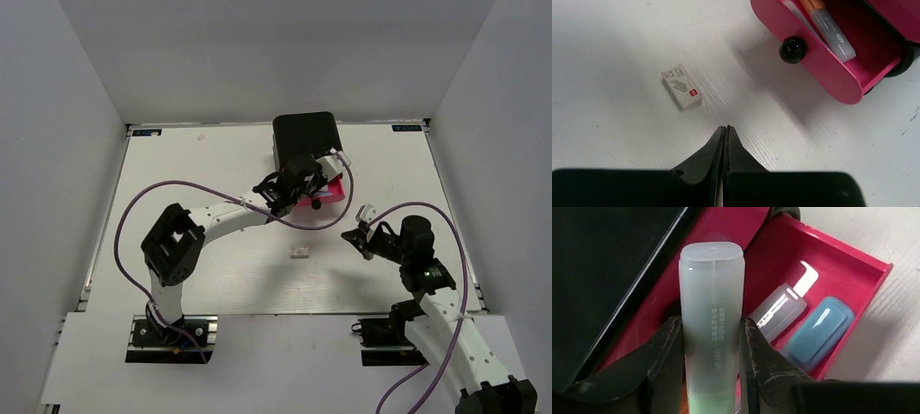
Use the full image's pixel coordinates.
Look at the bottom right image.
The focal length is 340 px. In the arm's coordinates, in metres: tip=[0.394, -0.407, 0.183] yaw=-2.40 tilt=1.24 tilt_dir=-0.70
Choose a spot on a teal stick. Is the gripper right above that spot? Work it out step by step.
Teal stick: pixel (712, 292)
Going straight down, the gripper lands at: (712, 325)
Gap right in the image ≈ 0.011 m
Gap up in the image ≈ 0.006 m
Image right, in the arm's axes = (cos(yaw), sin(yaw)) = (cos(-2.40), sin(-2.40)) = (-0.737, -0.675)
Image up, in the arm's axes = (-sin(yaw), cos(yaw)) = (0.675, -0.737)
Move = gap right × image right + gap up × image up = 0.011 × (-0.737, -0.675) + 0.006 × (0.675, -0.737) = (-0.004, -0.012) m
Target = tip + move = (0.394, -0.407) + (-0.004, -0.012) = (0.390, -0.419) m
Length of the move = √((-0.004)² + (-0.012)²) = 0.013 m
Lined up (within 0.02 m)? 0.013 < 0.02, so yes
